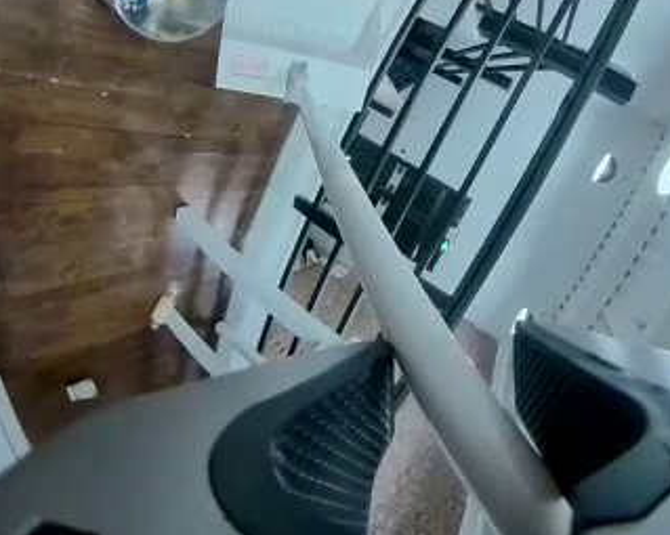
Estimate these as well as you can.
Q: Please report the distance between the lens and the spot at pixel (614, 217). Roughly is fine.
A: roughly 375 cm
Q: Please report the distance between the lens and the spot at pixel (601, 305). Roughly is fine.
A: roughly 357 cm
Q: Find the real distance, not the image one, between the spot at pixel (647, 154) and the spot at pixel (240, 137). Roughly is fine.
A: roughly 561 cm
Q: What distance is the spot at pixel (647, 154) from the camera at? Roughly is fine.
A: roughly 311 cm
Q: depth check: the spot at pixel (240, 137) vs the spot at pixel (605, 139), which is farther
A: the spot at pixel (605, 139)
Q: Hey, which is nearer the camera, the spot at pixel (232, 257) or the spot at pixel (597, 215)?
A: the spot at pixel (232, 257)
